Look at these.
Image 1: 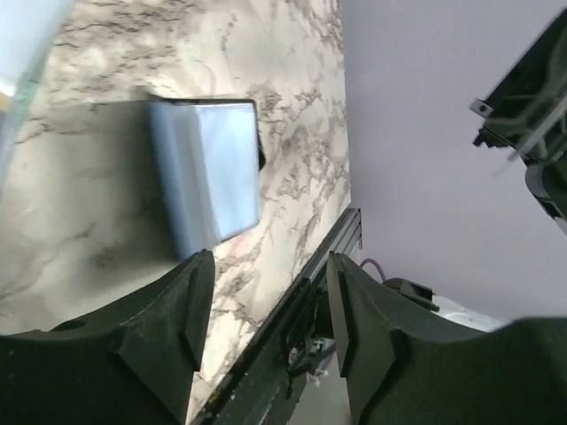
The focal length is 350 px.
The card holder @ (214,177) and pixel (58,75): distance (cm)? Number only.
10.7
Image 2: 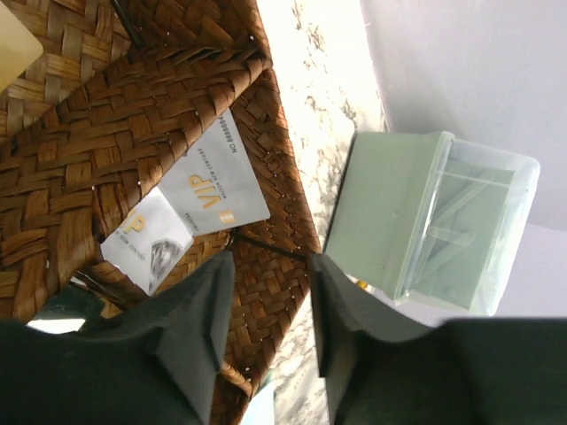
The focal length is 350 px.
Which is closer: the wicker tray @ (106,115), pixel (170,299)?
pixel (170,299)
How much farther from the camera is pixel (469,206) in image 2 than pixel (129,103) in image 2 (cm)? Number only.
26.1
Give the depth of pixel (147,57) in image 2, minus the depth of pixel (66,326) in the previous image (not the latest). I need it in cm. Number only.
7.7
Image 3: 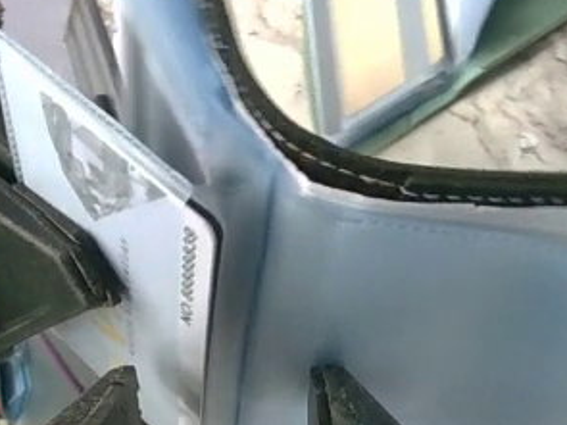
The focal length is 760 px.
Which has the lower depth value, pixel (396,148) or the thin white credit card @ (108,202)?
thin white credit card @ (108,202)
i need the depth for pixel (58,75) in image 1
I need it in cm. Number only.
14.8
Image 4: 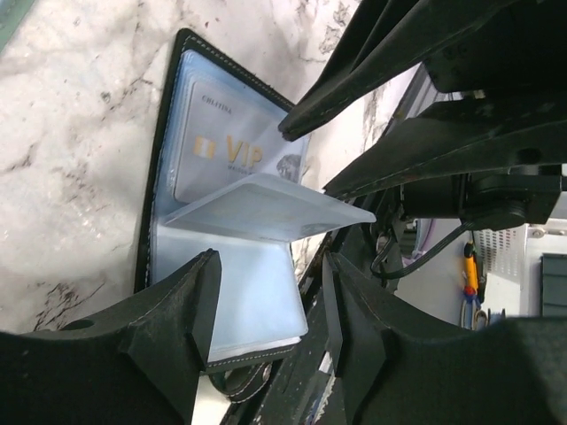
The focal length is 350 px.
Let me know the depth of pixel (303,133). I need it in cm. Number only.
14.5
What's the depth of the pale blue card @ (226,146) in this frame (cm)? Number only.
17.0
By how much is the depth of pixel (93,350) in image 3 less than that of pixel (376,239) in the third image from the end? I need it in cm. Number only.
25.5
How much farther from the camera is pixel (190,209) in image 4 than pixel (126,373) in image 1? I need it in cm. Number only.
7.8
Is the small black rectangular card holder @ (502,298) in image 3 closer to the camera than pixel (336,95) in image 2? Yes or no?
Yes
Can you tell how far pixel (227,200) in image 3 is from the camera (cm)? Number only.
11.9
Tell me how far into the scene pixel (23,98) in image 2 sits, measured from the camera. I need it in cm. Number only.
13.1
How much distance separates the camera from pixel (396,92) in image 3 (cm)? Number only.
27.9
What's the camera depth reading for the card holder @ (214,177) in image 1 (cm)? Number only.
23.7
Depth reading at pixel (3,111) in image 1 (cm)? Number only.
11.8
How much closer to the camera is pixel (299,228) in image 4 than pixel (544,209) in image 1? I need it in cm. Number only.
18.7
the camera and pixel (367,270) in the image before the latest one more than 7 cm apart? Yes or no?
Yes
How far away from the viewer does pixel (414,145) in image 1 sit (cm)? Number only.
63.9
